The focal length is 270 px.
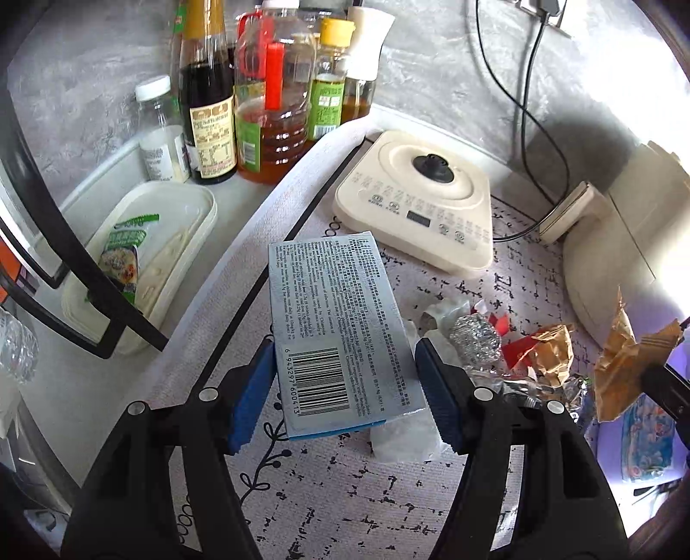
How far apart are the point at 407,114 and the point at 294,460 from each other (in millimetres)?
439

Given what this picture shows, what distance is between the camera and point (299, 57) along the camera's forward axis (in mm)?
178

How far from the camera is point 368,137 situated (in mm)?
366

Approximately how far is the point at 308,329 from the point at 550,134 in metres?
0.421

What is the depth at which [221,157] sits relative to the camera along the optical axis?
0.801 feet

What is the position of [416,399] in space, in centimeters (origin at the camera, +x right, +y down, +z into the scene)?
(3.2, 5.6, 10.7)

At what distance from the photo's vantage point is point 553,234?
0.275 meters

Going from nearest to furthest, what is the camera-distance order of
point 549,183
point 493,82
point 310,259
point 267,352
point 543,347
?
1. point 267,352
2. point 310,259
3. point 543,347
4. point 493,82
5. point 549,183

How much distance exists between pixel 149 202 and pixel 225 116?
0.118 m

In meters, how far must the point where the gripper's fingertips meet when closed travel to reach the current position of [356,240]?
0.061

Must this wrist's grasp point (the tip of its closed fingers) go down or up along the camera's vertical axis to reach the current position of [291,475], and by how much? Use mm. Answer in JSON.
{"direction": "down", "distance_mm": 96}

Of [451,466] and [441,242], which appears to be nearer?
[451,466]

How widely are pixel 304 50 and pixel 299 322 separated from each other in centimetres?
23.5

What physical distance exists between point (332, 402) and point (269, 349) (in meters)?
0.035

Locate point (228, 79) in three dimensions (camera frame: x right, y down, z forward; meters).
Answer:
(-0.112, -0.190, 0.186)

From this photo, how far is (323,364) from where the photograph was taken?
0.364 ft

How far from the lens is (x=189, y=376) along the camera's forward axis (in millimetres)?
157

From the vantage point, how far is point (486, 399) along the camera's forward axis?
0.227 ft

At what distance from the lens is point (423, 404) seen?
0.106 metres

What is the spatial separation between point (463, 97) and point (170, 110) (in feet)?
1.222

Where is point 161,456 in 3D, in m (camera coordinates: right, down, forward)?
(-0.055, 0.054, 0.051)

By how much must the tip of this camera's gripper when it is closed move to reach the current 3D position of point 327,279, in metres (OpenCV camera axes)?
(-0.009, -0.033, 0.006)

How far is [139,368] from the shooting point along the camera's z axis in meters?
0.149

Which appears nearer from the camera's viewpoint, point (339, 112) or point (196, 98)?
point (196, 98)

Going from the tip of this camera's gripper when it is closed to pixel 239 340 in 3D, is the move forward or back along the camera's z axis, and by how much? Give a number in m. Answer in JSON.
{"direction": "forward", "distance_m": 0.051}

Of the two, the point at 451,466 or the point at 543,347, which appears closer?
the point at 451,466

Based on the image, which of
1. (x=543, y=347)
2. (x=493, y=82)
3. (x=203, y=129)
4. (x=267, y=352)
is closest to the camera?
(x=267, y=352)
